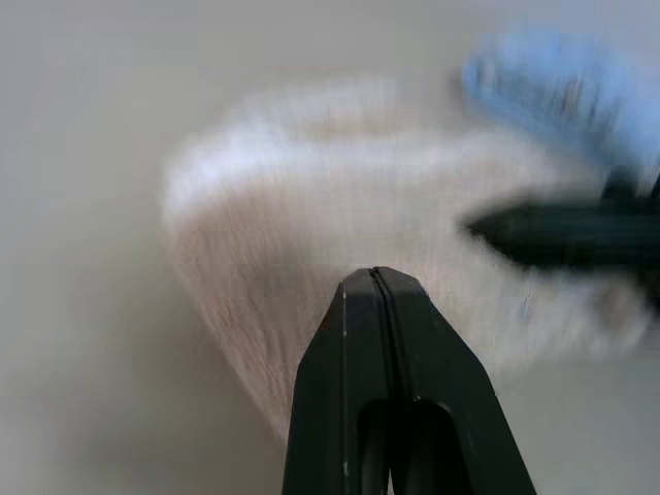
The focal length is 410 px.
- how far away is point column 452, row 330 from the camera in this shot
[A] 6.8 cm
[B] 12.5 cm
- A
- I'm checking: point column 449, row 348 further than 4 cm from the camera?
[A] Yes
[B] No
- A
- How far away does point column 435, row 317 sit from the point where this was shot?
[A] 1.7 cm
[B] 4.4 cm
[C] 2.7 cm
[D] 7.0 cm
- D
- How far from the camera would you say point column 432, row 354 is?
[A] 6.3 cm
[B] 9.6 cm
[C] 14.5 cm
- A
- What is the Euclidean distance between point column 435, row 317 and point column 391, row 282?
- 1.3 cm
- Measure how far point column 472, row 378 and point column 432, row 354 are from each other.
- 0.7 cm
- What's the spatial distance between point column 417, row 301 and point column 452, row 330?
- 0.8 cm
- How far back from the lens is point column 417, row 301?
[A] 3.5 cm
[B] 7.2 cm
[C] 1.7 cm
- B
